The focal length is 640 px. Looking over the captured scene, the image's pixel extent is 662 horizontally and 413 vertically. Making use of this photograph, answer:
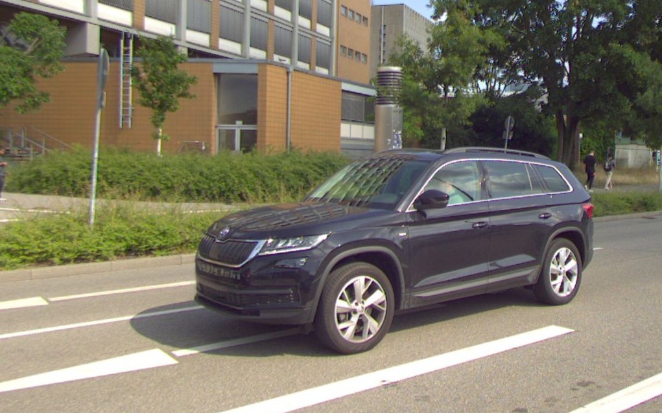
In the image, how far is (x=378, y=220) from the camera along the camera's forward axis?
532 centimetres

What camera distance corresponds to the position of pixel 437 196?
6.40 m

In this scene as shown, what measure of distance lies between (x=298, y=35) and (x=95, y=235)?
45048mm

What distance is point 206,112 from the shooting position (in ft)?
90.9

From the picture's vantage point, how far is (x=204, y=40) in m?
42.4

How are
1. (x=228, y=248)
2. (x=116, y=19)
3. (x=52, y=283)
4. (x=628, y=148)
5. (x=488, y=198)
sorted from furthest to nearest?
(x=628, y=148), (x=116, y=19), (x=52, y=283), (x=488, y=198), (x=228, y=248)

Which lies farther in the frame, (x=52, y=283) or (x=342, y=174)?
(x=52, y=283)

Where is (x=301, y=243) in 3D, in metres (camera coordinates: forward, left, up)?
(5.06, 0.21, -0.27)

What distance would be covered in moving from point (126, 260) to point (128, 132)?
2050 centimetres

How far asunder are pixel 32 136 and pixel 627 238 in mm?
26839

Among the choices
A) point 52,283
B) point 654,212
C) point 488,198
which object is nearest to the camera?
point 488,198

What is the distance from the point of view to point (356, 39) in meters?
62.4

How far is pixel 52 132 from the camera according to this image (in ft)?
99.6

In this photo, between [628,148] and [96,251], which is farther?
[628,148]

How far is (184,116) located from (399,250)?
23.9 meters

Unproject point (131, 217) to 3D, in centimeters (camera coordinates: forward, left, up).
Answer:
(1047, 306, -16)

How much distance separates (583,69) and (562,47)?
190cm

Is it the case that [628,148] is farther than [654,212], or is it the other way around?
[628,148]

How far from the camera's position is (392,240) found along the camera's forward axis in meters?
5.38

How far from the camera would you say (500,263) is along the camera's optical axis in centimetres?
617

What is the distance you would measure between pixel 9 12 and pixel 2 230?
20358mm

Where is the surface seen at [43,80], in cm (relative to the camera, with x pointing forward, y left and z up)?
(3035, 1278, 550)

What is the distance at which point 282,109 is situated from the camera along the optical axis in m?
27.8
